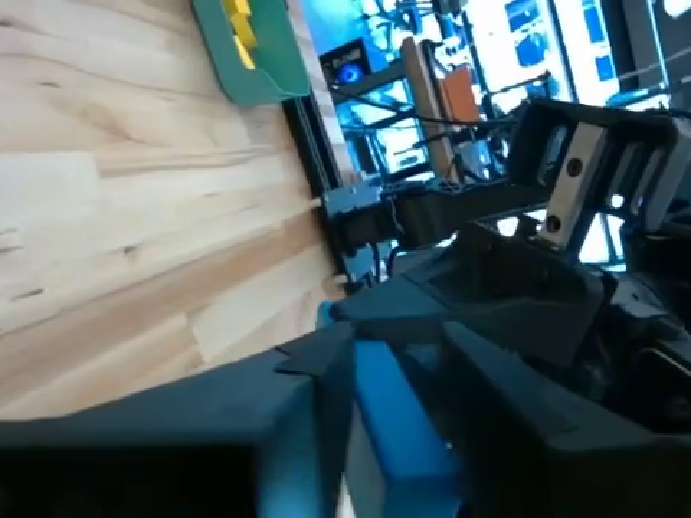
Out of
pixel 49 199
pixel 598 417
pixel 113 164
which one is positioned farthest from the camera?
pixel 113 164

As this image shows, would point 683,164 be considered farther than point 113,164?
No

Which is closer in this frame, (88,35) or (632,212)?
(632,212)

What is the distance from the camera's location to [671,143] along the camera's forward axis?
13.1 centimetres

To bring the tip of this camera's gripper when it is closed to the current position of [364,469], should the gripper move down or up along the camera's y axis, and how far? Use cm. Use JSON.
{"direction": "down", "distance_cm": 2.1}

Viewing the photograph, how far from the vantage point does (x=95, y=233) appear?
31.3cm

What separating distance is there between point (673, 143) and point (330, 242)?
0.521m

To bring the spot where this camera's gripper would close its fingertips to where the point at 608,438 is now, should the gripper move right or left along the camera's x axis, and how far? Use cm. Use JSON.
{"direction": "right", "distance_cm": 2.0}

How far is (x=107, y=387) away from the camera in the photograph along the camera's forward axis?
0.292 m

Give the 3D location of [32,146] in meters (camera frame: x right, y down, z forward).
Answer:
(-0.192, -0.069, 0.288)

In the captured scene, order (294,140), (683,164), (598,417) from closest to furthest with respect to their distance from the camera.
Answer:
1. (598,417)
2. (683,164)
3. (294,140)

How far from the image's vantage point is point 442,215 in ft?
1.866

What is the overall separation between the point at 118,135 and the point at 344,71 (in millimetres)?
2328

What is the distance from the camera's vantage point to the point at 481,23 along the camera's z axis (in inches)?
160.47

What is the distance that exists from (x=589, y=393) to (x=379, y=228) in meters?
0.475

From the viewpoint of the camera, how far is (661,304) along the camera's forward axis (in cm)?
18.6

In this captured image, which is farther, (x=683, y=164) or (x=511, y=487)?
(x=683, y=164)

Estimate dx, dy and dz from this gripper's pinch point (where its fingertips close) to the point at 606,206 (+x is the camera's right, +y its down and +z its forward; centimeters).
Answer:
(7.6, -3.8, 4.5)

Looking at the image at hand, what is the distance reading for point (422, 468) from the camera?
8.3cm

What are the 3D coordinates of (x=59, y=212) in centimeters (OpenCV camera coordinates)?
(-17.9, -2.9, 29.3)

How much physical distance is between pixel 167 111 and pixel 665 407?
40.7cm

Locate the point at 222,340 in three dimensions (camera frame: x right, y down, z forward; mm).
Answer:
(-105, 70, 399)

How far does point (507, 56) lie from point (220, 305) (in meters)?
4.358

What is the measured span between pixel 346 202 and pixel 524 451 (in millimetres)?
598

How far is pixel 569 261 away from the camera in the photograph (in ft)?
0.481

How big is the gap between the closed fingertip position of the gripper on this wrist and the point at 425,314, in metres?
0.030

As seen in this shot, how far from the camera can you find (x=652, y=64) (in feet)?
12.333
